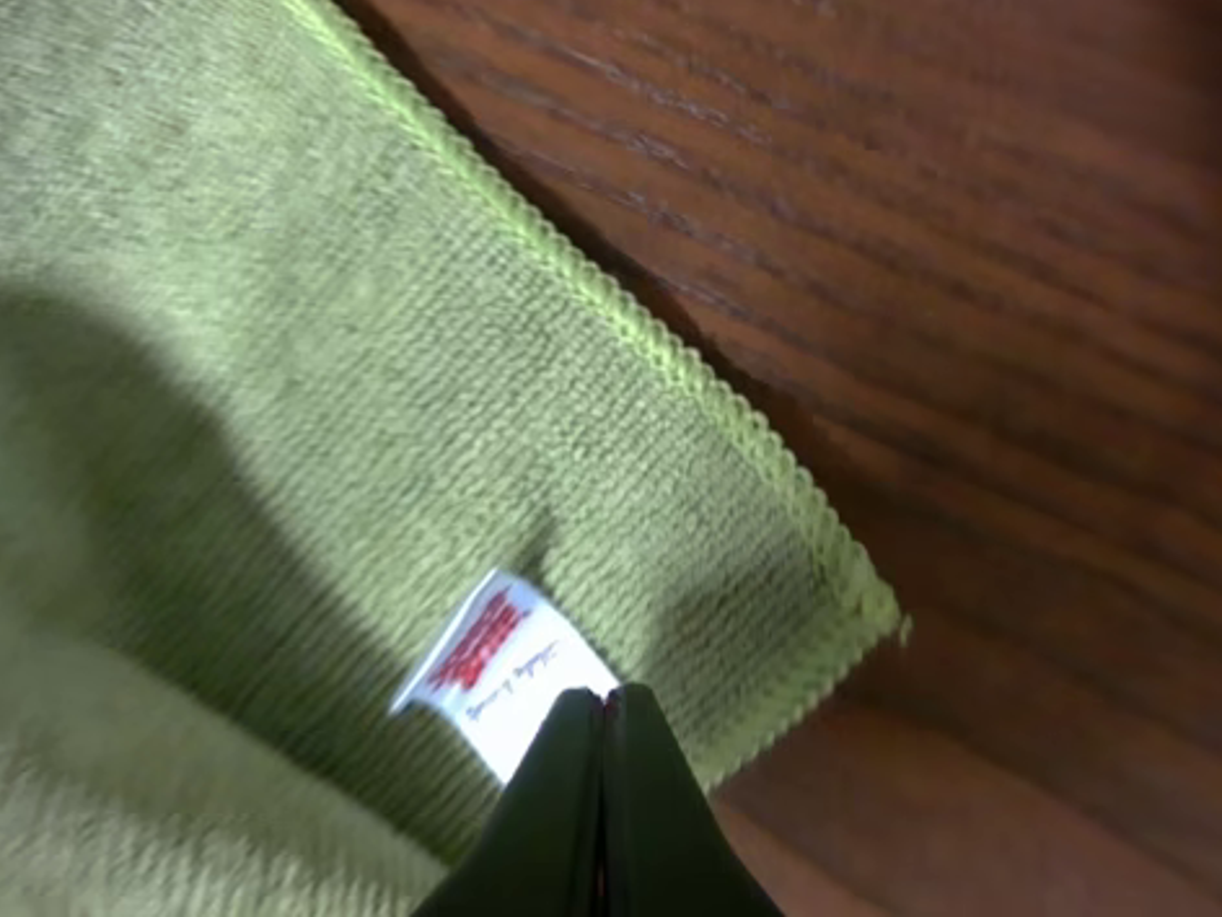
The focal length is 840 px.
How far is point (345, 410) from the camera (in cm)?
11.5
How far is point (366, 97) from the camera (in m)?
0.114
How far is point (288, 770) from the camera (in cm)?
10.7
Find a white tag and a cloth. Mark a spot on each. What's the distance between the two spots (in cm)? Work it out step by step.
White tag: pixel (511, 656), depth ~ 11.2 cm
Cloth: pixel (218, 376), depth ~ 11.8 cm
Difference across the image ~ 5.6 cm
Depth difference = 11.8 - 11.2 = 0.6 cm
Straight-line distance = sqrt(difference across the image**2 + depth difference**2) = sqrt(5.6**2 + 0.6**2) = 5.6 cm
